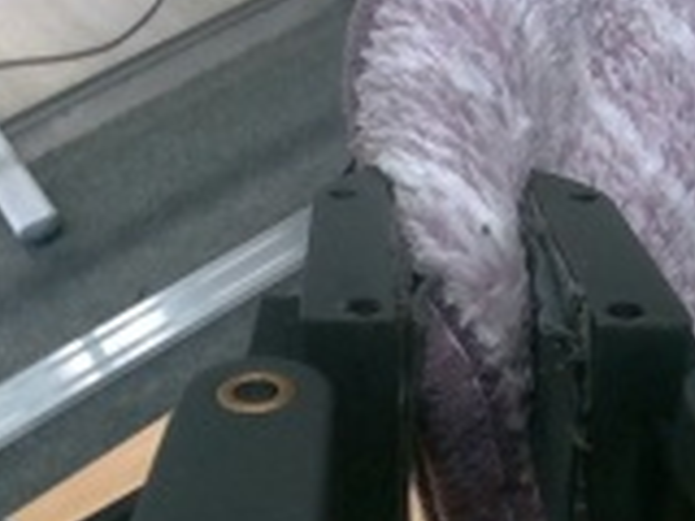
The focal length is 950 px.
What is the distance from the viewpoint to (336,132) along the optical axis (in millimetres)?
1539

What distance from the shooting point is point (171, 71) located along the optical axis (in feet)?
5.546

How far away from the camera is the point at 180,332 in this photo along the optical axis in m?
1.282

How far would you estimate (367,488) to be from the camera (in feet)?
0.272

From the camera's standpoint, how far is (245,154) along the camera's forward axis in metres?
1.523

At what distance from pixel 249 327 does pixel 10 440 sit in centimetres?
32.9

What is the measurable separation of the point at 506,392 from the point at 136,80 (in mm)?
1670

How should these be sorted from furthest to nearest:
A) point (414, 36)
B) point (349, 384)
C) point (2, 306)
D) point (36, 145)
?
point (36, 145)
point (2, 306)
point (414, 36)
point (349, 384)

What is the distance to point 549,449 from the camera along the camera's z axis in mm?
88

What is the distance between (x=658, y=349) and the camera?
0.078m

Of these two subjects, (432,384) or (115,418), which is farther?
(115,418)

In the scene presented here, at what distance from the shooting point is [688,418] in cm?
7.0

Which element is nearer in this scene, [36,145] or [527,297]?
[527,297]

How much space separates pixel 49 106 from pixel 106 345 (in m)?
0.568

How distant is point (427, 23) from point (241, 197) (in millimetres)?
1363

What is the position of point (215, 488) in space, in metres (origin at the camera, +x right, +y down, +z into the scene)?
(-0.009, 0.015, 0.064)

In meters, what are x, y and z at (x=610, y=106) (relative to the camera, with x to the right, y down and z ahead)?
(0.035, -0.021, 0.124)

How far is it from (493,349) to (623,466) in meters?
0.020

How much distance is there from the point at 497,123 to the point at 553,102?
16 millimetres

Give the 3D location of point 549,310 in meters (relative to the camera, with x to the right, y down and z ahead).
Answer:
(0.020, 0.005, 0.090)

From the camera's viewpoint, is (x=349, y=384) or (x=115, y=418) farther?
(x=115, y=418)

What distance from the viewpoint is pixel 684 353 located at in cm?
7.8

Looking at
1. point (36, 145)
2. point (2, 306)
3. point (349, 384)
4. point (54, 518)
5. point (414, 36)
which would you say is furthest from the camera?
point (36, 145)
